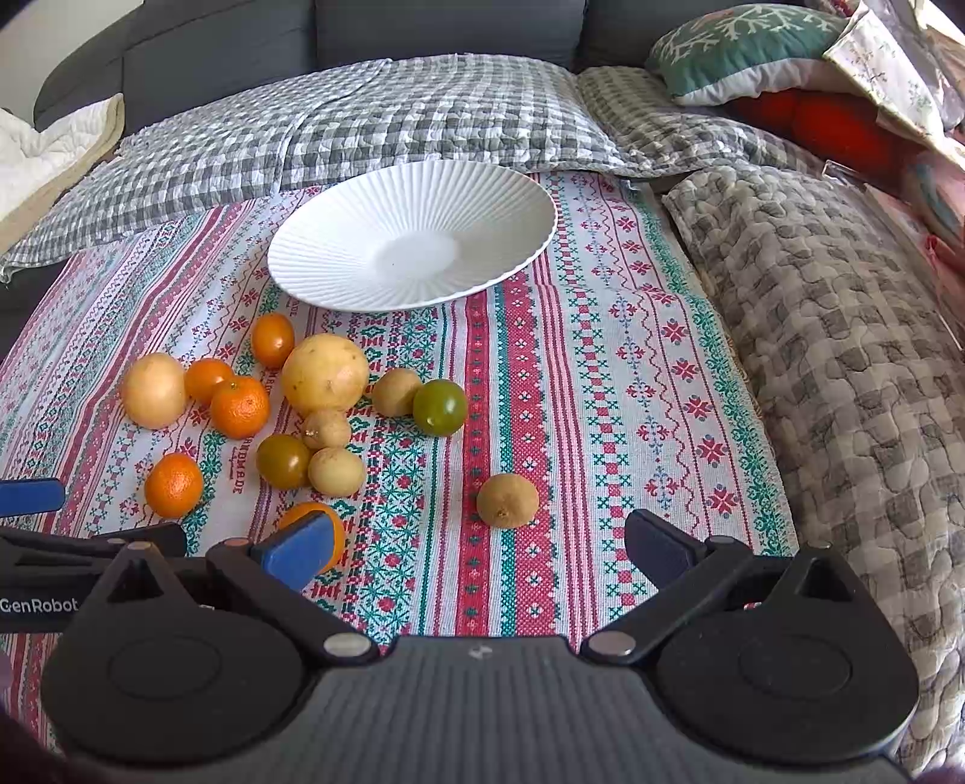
Width across the lone longan at <508, 499>, please. Answer in mm.
Answer:
29 millimetres
How far does the lone longan at <508, 499> lie from the point of view of this shot? Answer in mm.
Answer:
191 millimetres
Determine the distance from the quilted blanket at <845, 361> to the lone longan at <508, 499>. Answer in mm.
Answer:
209 millimetres
